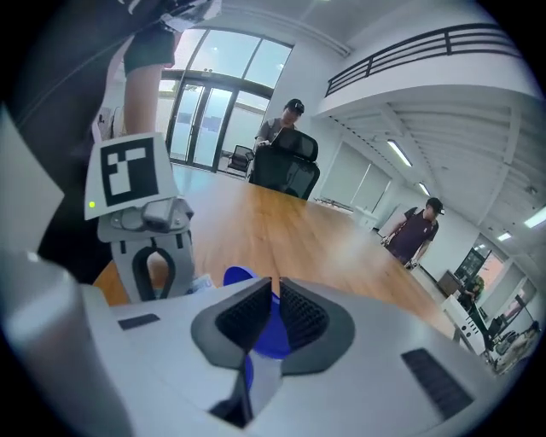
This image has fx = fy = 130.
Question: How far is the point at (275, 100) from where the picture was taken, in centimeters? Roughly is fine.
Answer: ~273 cm

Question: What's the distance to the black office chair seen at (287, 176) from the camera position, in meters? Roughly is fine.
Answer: ~0.99 m

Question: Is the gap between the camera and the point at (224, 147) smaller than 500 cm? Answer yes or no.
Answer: yes

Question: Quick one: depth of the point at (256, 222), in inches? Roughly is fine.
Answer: ~16 in

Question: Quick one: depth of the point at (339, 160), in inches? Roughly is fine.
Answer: ~155 in

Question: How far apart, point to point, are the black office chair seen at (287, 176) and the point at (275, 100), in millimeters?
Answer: ~3233 mm

